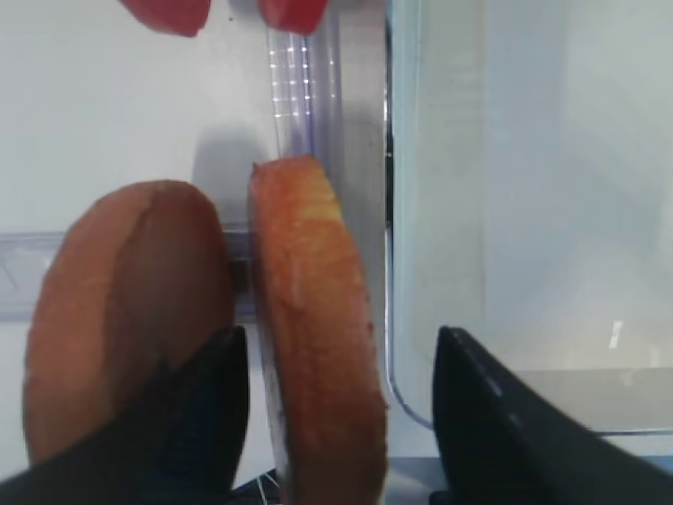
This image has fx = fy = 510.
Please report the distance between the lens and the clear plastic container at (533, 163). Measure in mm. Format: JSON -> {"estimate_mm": 169}
